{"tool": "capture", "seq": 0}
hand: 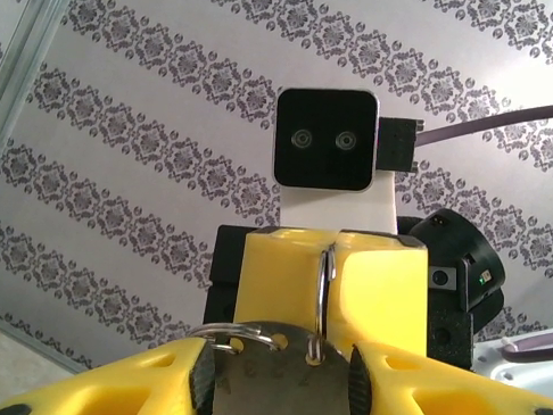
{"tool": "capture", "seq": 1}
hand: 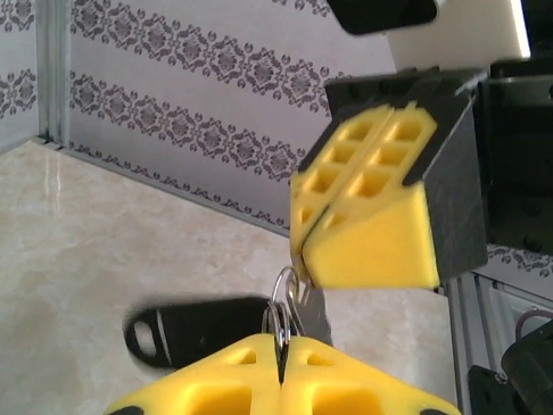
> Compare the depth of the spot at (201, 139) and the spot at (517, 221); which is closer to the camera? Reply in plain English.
Should be the spot at (517, 221).
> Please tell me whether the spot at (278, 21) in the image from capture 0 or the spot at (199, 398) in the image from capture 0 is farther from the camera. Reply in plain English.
The spot at (278, 21) in the image from capture 0 lies farther out.
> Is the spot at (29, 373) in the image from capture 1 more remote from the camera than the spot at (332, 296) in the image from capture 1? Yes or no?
No
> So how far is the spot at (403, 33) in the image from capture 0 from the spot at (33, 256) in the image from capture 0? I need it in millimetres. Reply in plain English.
Around 680 millimeters, point to point.
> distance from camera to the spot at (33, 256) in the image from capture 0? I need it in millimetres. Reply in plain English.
Somewhere near 735 millimeters.
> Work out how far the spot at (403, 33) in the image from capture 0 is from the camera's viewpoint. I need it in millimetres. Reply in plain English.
Its depth is about 644 millimeters.
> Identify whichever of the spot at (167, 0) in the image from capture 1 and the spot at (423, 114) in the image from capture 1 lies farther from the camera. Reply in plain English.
The farther one is the spot at (167, 0) in the image from capture 1.
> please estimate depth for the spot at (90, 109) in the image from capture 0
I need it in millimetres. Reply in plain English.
The spot at (90, 109) in the image from capture 0 sits about 701 millimeters away.
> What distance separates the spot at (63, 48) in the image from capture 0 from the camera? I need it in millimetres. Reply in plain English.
Depth: 695 millimeters.
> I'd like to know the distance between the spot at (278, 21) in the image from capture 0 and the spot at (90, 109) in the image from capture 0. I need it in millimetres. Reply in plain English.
Straight line: 323 millimeters.
